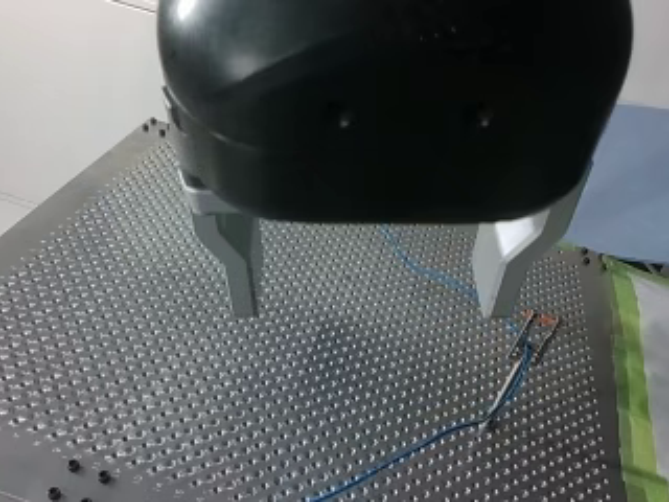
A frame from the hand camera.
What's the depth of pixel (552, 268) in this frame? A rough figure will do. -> ~1.01 m
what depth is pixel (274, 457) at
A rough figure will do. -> ~0.62 m
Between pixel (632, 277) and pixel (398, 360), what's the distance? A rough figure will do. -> ~0.50 m
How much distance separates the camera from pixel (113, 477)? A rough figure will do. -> ~0.56 m
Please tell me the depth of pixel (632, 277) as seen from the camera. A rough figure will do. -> ~1.04 m
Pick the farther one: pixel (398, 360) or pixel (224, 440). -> pixel (398, 360)
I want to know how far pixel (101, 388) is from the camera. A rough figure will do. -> ~0.64 m
